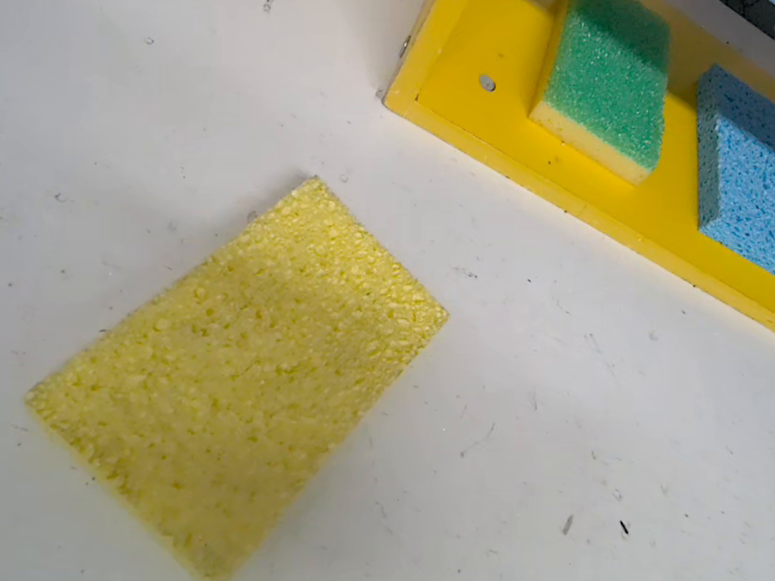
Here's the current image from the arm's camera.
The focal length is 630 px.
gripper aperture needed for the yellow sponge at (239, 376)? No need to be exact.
It's about 3 in across.
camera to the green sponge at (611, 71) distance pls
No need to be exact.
Its depth is about 13 in.
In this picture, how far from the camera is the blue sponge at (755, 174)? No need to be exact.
About 14 in.
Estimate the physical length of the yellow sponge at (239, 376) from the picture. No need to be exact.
Somewhere around 5 in.
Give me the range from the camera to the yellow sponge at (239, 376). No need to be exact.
8 in.
